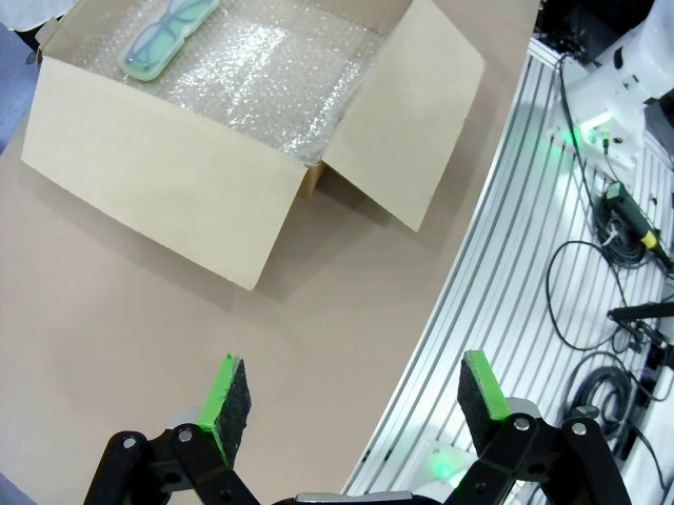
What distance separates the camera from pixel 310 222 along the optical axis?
1.318 feet

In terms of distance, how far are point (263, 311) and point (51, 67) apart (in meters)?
0.367

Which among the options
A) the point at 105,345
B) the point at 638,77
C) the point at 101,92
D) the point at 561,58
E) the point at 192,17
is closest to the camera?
the point at 101,92

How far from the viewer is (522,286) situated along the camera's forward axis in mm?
589

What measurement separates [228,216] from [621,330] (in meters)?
0.743

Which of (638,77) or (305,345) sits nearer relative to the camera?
(305,345)

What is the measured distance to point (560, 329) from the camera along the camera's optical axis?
0.585m

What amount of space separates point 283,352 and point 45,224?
32.5 cm

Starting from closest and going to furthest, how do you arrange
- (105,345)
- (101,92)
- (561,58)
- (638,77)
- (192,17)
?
(101,92)
(105,345)
(192,17)
(638,77)
(561,58)

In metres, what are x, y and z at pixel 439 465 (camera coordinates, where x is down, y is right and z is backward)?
(0.319, 0.158, -0.514)

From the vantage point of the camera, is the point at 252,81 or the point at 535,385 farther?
the point at 535,385

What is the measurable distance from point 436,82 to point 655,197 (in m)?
0.759

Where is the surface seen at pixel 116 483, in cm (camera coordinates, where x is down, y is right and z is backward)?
(5.6, -5.4, -7.1)

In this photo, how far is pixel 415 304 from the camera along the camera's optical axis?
1.323ft

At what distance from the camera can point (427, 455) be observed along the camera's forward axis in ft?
1.705

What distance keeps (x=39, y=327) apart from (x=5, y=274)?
8.9 centimetres

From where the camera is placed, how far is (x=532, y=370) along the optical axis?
56.5cm

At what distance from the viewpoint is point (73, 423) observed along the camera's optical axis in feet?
1.094

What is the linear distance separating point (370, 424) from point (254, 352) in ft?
0.471

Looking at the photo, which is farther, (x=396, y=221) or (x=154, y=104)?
(x=396, y=221)

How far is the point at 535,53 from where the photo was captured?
707 millimetres

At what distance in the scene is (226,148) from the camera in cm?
30.8

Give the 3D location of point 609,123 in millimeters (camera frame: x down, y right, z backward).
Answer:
(-271, 549, -595)
